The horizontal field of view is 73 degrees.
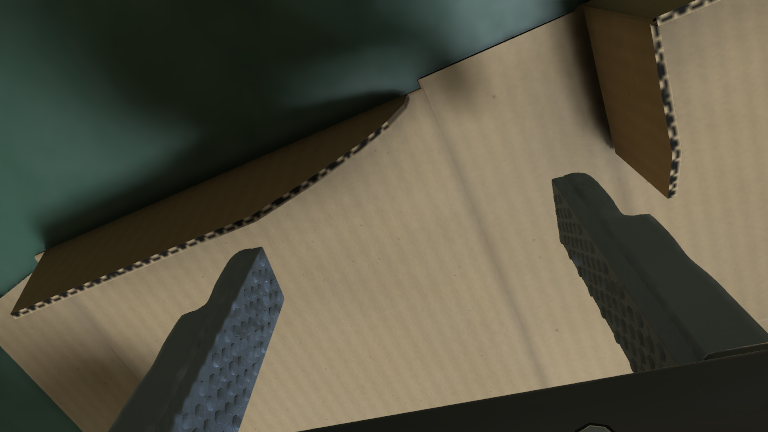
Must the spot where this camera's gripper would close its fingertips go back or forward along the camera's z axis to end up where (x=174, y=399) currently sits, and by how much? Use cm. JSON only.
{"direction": "back", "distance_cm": 5.1}

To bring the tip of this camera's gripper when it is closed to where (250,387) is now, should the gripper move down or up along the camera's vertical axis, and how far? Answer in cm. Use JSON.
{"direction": "down", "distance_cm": 3.4}

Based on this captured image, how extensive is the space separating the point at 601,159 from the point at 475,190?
0.178ft

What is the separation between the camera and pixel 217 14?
0.660 feet

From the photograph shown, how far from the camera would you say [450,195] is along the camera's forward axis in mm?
229

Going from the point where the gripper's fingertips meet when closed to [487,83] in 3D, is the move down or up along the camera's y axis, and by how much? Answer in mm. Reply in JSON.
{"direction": "up", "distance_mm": 61}

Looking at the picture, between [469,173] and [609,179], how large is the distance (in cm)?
6.0

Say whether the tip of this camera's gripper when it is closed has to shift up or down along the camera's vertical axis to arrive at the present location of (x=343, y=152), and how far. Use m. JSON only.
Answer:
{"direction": "up", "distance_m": 0.031}

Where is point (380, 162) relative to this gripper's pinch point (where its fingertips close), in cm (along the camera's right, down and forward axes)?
(-0.9, -3.1, 7.0)

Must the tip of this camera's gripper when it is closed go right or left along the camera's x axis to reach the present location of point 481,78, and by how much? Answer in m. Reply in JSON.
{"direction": "right", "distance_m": 0.031}

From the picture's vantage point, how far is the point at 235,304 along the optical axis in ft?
0.423

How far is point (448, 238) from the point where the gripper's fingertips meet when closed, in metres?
0.089

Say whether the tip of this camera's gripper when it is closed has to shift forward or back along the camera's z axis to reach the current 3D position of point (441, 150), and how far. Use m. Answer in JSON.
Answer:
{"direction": "forward", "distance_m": 0.067}

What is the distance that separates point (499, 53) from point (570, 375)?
0.565 feet

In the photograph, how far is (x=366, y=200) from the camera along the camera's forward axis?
0.231 meters

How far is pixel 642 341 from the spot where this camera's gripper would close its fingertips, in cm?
7.4

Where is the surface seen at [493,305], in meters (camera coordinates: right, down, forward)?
(0.054, 0.044, 0.254)

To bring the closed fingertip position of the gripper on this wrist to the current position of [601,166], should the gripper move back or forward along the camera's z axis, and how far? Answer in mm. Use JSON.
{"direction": "forward", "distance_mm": 68}

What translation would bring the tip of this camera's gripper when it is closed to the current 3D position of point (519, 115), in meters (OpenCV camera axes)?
(0.048, -0.049, 0.059)

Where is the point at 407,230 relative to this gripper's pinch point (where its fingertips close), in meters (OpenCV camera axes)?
(0.003, -0.001, 0.085)
